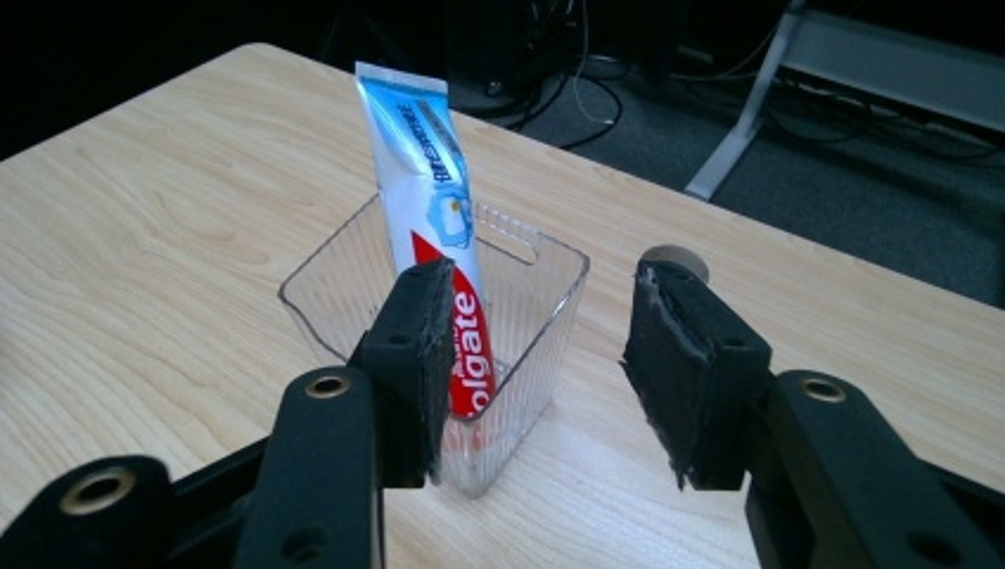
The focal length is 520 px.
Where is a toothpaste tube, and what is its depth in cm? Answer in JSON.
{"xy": [420, 164], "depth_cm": 22.4}
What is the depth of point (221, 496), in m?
0.064
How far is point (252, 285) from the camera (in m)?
0.362
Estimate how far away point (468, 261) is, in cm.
23.5
